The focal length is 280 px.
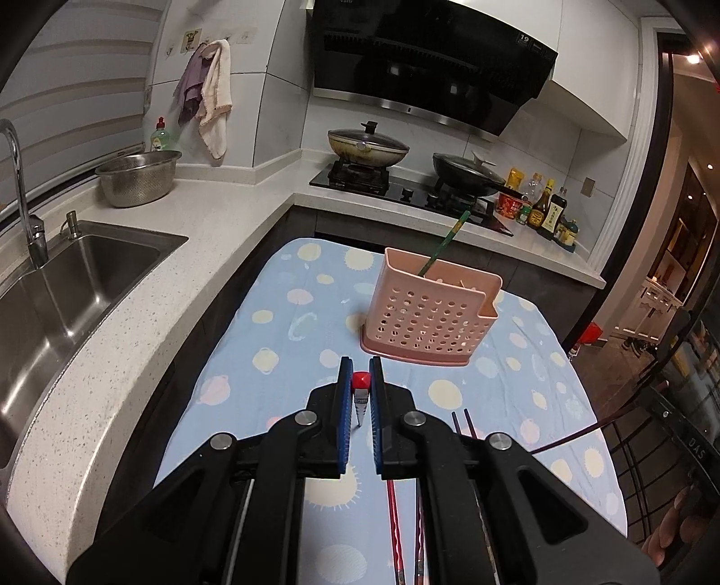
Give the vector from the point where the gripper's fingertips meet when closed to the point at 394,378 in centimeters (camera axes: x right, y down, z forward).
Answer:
(4.8, 8.8, 24.7)

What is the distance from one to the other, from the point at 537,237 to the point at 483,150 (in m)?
0.516

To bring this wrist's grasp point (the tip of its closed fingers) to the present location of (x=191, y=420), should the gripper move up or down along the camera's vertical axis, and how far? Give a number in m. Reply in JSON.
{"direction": "down", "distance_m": 0.112}

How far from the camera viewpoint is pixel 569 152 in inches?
42.63

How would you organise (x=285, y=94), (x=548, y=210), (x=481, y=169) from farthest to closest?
(x=548, y=210) → (x=481, y=169) → (x=285, y=94)

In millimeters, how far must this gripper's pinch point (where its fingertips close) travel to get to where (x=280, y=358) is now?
254

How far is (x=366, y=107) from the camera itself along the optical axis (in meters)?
1.094

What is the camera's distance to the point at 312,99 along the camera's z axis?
1074mm

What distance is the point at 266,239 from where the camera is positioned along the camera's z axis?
625mm

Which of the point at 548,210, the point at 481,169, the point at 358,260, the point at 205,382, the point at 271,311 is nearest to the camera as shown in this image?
the point at 205,382

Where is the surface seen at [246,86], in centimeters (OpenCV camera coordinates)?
(-32.8, -59.2, 58.5)

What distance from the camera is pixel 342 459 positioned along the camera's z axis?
0.068 meters

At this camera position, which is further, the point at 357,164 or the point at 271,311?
the point at 357,164

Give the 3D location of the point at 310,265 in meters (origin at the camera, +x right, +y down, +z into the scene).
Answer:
(-0.103, -0.054, 0.561)

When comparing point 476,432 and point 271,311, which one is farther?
point 271,311

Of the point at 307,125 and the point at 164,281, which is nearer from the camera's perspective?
the point at 164,281

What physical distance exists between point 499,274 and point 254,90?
1.007 meters

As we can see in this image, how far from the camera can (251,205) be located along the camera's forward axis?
62.6cm

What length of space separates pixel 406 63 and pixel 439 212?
66.2cm

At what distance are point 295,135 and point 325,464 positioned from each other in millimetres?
1287

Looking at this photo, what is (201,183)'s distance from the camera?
28.15 inches

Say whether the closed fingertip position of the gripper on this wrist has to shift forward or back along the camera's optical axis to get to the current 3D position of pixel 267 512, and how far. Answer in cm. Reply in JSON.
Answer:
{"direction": "back", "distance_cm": 8.7}

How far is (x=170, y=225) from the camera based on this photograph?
0.477 m

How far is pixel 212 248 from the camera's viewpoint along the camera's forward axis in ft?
1.433

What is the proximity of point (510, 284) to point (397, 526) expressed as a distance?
92.7 cm

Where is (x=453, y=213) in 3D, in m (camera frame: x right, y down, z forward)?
(0.336, -0.285, 0.933)

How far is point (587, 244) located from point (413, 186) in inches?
36.12
